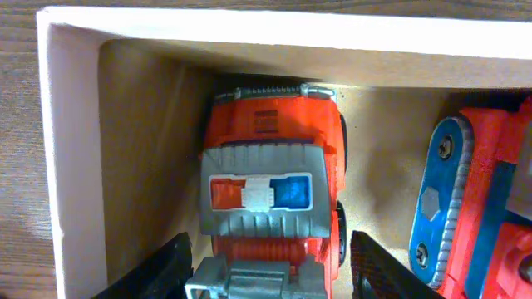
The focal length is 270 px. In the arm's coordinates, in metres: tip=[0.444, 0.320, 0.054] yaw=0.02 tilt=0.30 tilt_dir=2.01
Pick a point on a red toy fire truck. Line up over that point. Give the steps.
Red toy fire truck: pixel (274, 158)
Going straight down, the gripper lands at: (263, 247)
Error right in the picture ≈ 0.005 m
Error up in the picture ≈ 0.034 m
Picture right, in the arm's axes = (cos(yaw), sin(yaw)) = (cos(0.02), sin(0.02)) = (1.000, 0.020)
Picture up, in the arm's axes = (-sin(yaw), cos(yaw)) = (-0.020, 1.000)
Move = error right × picture right + error up × picture up = 0.005 × (1.000, 0.020) + 0.034 × (-0.020, 1.000) = (0.004, 0.034) m
New position = tip + move = (0.444, 0.320) + (0.004, 0.034) = (0.448, 0.354) m
Distance to move = √(0.004² + 0.034²) = 0.034 m
Already lined up (within 0.02 m)? 0.034 ≥ 0.02, so no
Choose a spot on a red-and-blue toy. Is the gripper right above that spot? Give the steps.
Red-and-blue toy: pixel (474, 199)
Going straight down, the gripper lands at: (263, 247)
Error right in the picture ≈ 0.078 m
Error up in the picture ≈ 0.014 m
Picture right, in the arm's axes = (cos(yaw), sin(yaw)) = (cos(0.02), sin(0.02)) = (1.000, 0.020)
Picture up, in the arm's axes = (-sin(yaw), cos(yaw)) = (-0.020, 1.000)
Move = error right × picture right + error up × picture up = 0.078 × (1.000, 0.020) + 0.014 × (-0.020, 1.000) = (0.078, 0.016) m
New position = tip + move = (0.444, 0.320) + (0.078, 0.016) = (0.522, 0.336) m
Distance to move = √(0.078² + 0.016²) = 0.080 m
Lined up (within 0.02 m)? 0.080 ≥ 0.02, so no
